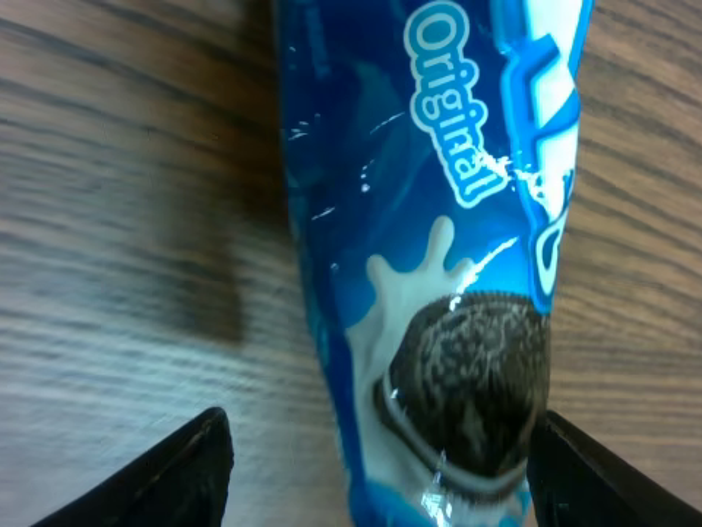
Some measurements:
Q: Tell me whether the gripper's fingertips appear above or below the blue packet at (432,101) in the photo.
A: below
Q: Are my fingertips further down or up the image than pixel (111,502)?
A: up
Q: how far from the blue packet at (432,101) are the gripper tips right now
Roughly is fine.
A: 6 centimetres
